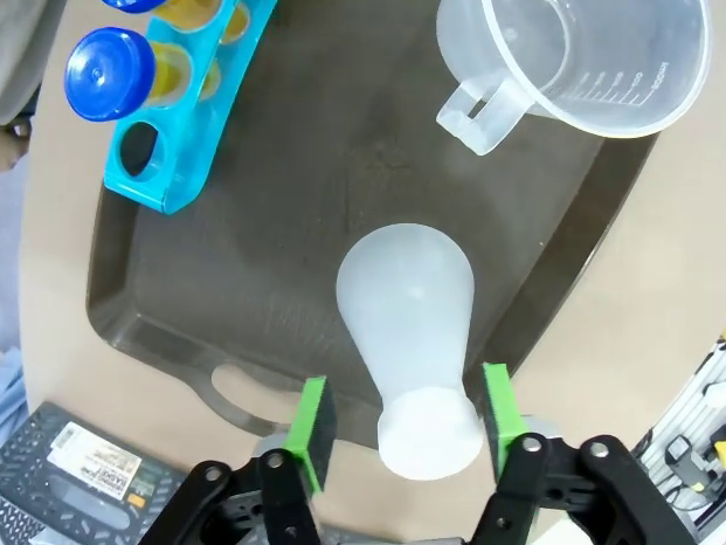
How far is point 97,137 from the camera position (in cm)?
23.4

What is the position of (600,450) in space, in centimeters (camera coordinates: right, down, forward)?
(5.8, 4.4, 8.7)

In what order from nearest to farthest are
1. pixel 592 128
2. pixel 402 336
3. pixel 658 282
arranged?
pixel 592 128 < pixel 402 336 < pixel 658 282

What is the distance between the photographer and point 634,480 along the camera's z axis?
75 mm

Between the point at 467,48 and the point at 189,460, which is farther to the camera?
the point at 189,460

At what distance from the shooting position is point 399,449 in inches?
5.50

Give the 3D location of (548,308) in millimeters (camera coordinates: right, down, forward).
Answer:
(117, 22, 251)

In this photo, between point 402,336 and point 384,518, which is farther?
point 384,518

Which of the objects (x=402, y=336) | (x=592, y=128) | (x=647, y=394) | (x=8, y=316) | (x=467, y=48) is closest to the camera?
(x=592, y=128)

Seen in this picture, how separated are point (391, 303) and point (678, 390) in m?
0.331

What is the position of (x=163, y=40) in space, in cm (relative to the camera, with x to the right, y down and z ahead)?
(-9.0, -10.5, 15.7)

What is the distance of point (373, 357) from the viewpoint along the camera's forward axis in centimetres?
18.1

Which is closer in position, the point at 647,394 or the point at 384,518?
the point at 647,394

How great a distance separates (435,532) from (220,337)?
1.030ft

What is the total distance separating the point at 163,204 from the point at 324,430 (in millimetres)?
138

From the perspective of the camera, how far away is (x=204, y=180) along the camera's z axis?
23.4 cm

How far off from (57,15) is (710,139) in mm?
529

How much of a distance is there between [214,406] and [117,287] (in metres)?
0.110

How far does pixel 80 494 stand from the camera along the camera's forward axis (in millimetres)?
271

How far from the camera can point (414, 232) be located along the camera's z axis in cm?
24.4

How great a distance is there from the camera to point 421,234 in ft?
0.795

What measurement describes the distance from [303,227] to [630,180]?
20.0 centimetres

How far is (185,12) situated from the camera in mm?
143
